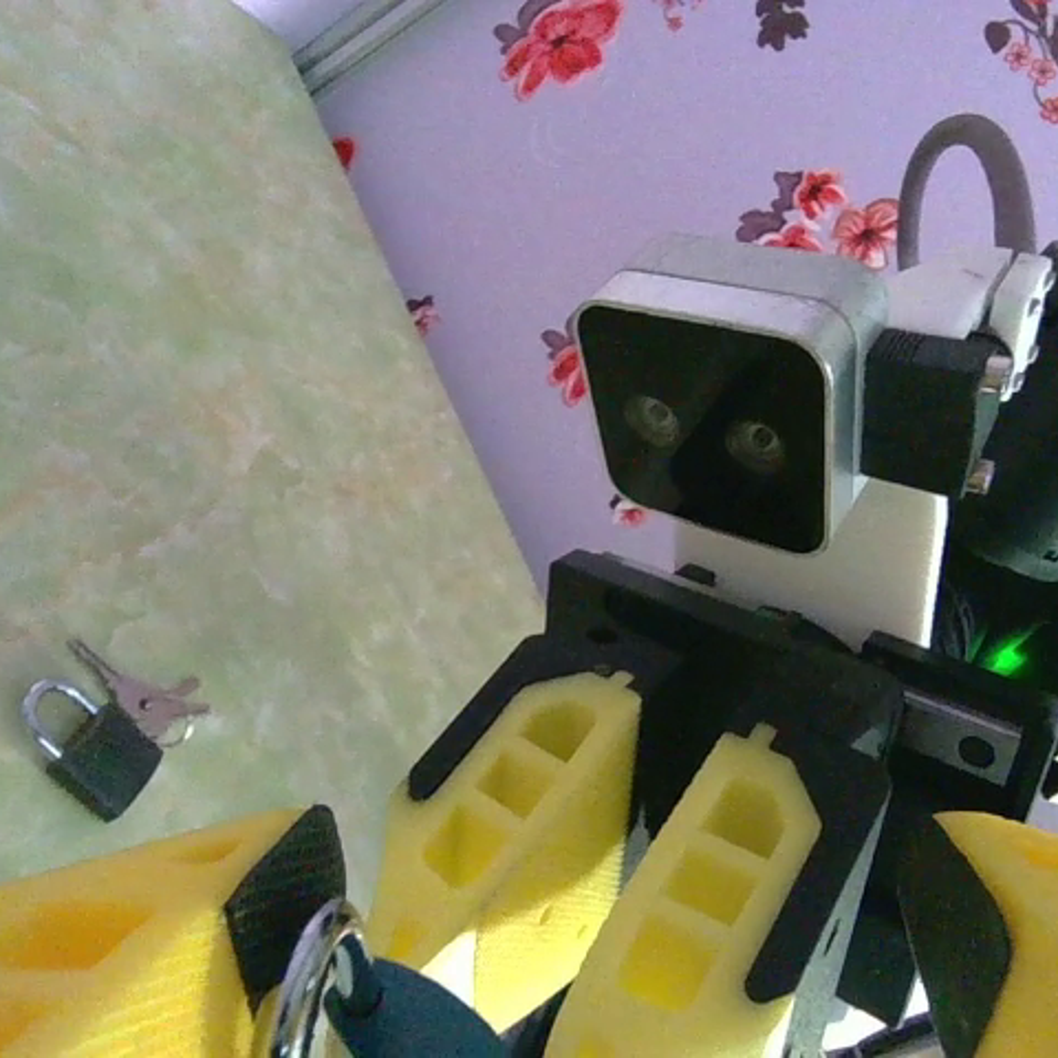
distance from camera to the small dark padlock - 30 centimeters
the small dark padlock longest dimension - 5 centimeters
